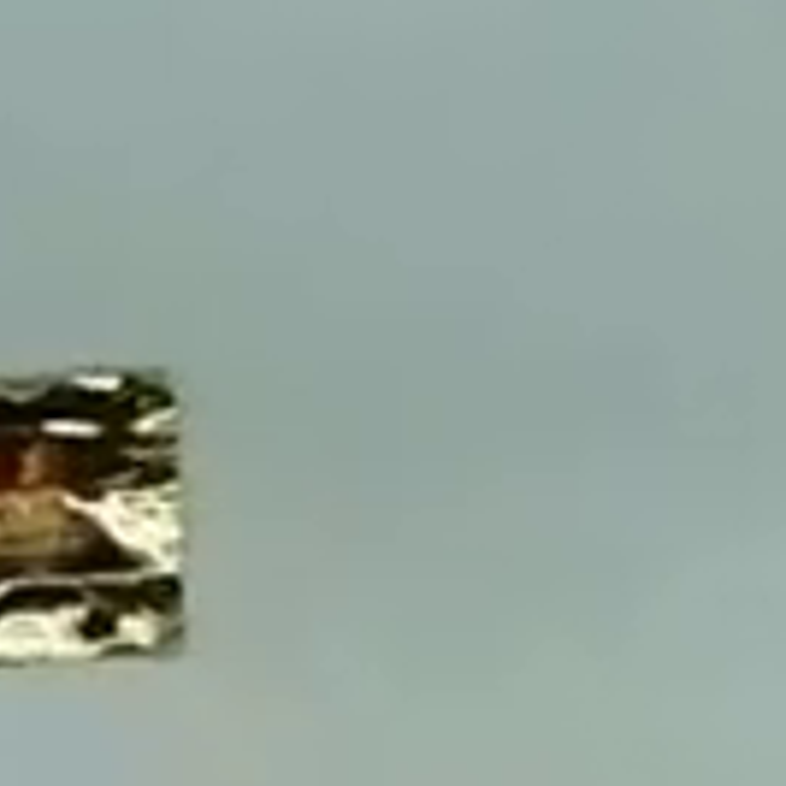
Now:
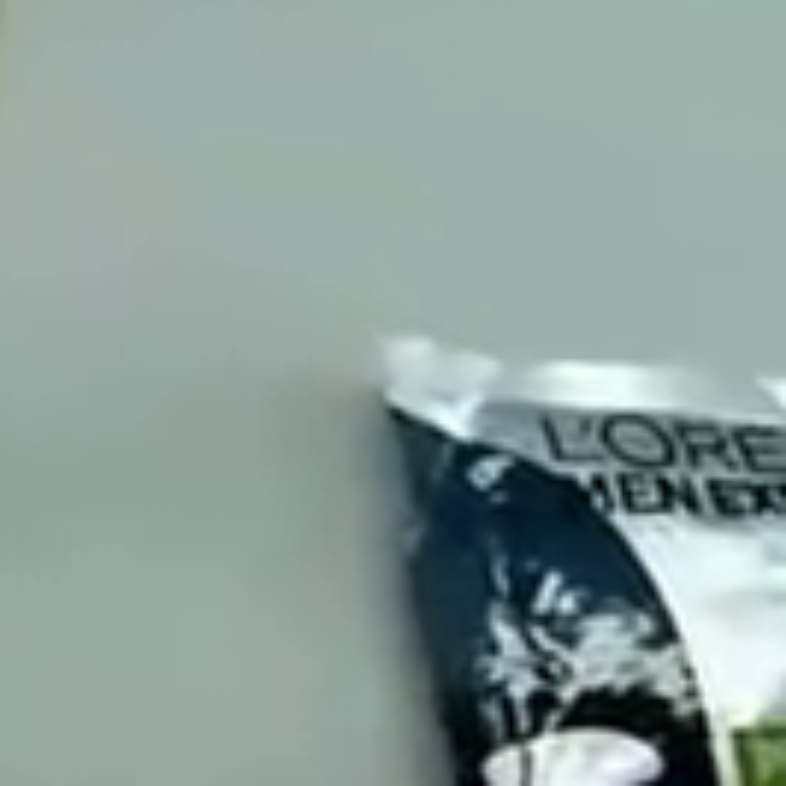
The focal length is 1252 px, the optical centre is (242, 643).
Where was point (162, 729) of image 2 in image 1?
out of view
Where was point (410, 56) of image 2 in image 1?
[600, 486]
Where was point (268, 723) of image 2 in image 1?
out of view
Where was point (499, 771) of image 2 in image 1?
out of view
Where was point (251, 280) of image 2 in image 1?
out of view
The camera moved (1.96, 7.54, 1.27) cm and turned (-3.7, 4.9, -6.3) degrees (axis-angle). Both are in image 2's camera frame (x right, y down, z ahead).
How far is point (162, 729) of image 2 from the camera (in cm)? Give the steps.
In image 1: out of view, so can't triangulate
Depth by eye ≈ 15.8 cm
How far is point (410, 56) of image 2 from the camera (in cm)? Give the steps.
In image 1: (600, 486)
Lens distortion: too large to triangulate
Depth by eye ≈ 22.3 cm
